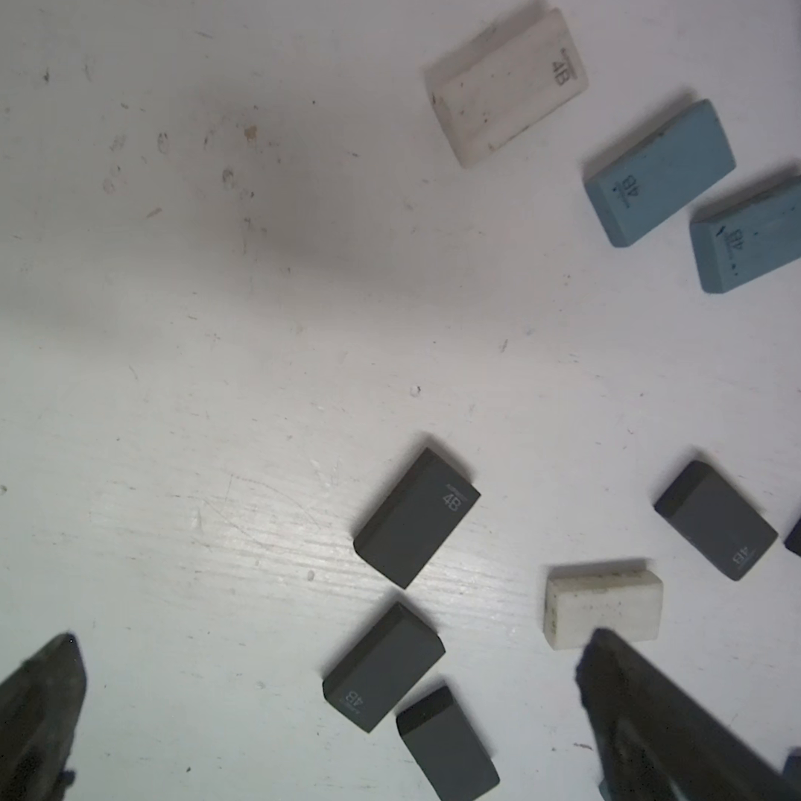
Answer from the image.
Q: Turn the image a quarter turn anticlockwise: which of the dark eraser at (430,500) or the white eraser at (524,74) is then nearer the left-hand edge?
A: the white eraser
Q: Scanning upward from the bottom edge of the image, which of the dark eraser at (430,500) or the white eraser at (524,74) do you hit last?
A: the white eraser
